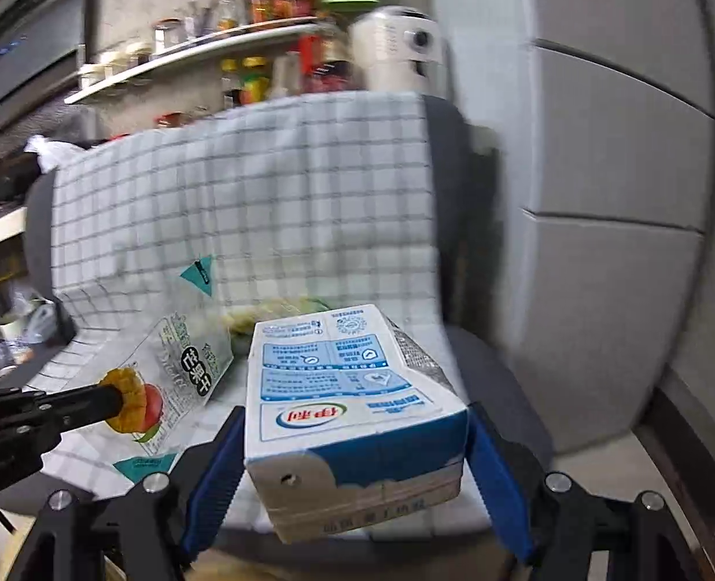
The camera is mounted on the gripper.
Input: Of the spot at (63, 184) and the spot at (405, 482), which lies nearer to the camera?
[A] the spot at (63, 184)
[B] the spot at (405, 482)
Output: [B]
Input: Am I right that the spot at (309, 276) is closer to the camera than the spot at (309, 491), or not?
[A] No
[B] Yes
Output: [A]
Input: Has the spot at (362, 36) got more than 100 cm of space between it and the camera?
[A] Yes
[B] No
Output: [B]
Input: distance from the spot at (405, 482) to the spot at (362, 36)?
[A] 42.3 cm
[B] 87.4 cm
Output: [B]
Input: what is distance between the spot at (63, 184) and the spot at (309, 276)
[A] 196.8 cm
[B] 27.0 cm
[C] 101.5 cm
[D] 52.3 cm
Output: [D]
